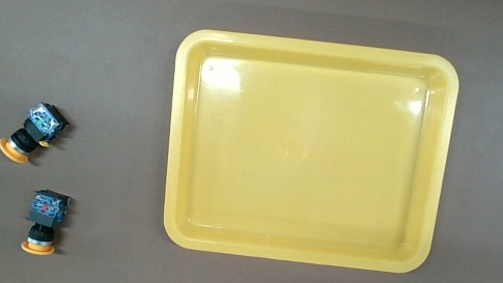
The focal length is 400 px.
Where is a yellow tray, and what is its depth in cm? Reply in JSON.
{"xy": [308, 145], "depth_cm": 50.8}
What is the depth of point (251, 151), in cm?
51.1
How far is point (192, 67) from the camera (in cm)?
48.2
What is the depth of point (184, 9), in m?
0.490
